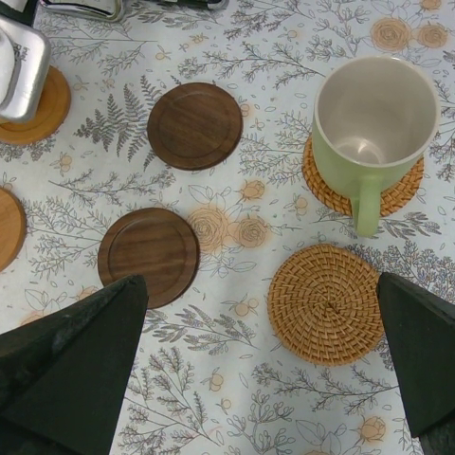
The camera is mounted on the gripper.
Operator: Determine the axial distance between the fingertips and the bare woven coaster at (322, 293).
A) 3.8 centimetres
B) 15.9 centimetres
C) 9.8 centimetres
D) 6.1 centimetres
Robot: C)
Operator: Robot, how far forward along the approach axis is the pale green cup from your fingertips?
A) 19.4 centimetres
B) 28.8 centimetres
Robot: A)
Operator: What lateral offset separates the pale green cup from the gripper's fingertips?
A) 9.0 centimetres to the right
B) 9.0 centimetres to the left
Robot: A)
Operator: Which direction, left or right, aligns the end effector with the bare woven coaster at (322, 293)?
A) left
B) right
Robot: B)
